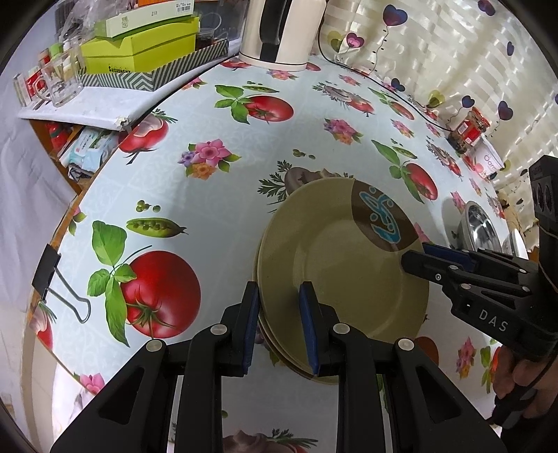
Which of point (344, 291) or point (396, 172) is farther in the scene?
point (396, 172)

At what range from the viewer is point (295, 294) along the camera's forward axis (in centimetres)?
12.9

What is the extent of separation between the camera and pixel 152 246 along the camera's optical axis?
15.0 centimetres

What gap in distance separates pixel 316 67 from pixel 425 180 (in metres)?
0.346

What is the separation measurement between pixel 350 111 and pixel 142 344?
0.395 m

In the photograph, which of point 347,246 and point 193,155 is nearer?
point 347,246

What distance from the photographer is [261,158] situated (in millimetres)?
207

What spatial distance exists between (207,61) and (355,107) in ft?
0.970

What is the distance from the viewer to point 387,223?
16.5 centimetres

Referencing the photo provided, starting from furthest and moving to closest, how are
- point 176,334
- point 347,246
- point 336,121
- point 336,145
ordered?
point 336,121 → point 336,145 → point 347,246 → point 176,334

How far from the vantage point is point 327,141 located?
9.48 inches

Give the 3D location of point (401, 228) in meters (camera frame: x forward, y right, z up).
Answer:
(0.164, 0.108, 0.005)

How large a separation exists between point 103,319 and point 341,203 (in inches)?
8.30

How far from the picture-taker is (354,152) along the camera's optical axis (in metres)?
0.244

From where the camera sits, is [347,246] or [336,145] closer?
[347,246]

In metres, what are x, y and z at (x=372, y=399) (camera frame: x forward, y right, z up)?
(0.042, 0.027, -0.047)

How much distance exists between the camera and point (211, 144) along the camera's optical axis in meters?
0.204

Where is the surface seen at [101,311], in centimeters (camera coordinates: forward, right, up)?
(11.8, -13.9, -6.1)

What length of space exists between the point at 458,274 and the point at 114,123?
1.301 feet

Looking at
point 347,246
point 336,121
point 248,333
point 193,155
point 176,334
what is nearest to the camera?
point 248,333

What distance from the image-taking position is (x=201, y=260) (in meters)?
0.155

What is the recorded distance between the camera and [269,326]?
113mm

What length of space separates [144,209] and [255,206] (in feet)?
0.326
